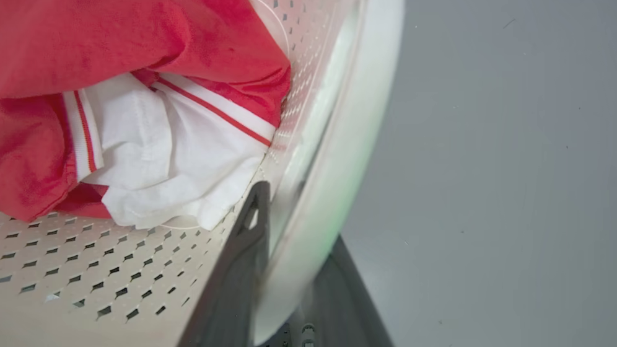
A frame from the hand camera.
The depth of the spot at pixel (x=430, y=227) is 39.8cm.
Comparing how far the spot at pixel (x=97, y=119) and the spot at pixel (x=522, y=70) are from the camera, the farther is the spot at pixel (x=522, y=70).
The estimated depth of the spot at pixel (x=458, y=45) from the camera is 41.4cm.
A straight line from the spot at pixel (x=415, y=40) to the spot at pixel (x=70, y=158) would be 40.5cm long.
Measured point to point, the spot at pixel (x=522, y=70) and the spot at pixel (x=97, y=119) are 48.8cm apart.
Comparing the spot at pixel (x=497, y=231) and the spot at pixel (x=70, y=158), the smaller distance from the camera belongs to the spot at pixel (x=70, y=158).
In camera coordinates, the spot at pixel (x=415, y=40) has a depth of 40.9cm.
